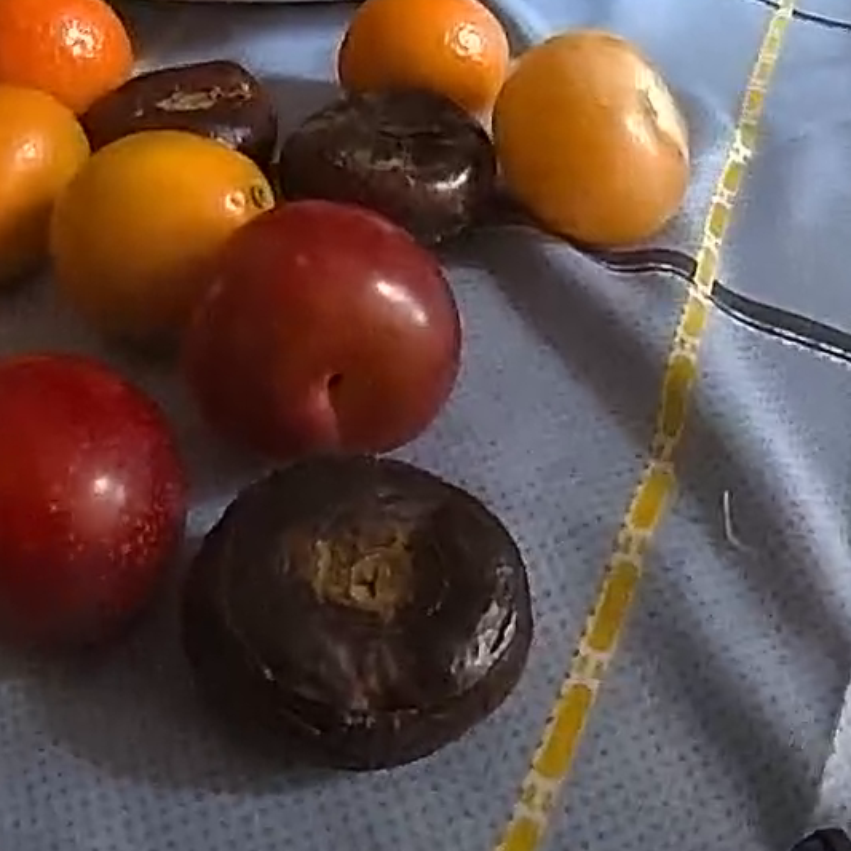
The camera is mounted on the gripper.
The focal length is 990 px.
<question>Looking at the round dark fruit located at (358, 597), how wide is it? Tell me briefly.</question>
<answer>Around 4.1 centimeters across.</answer>
